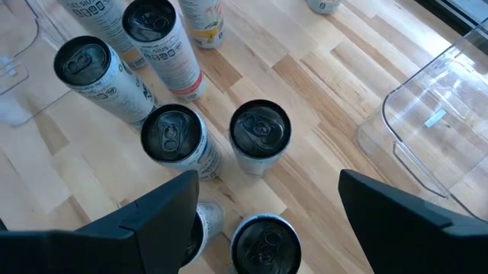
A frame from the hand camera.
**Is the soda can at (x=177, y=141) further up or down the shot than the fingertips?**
up

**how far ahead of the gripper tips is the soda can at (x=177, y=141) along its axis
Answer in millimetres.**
109 mm

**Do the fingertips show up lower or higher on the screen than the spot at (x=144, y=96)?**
lower

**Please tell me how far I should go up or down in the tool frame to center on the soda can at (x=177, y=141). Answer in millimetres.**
25 mm down

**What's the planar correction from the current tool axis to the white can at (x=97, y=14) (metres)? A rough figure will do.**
0.19 m left / 0.09 m up

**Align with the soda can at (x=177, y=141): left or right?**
left

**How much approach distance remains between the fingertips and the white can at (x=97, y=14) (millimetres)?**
221 mm

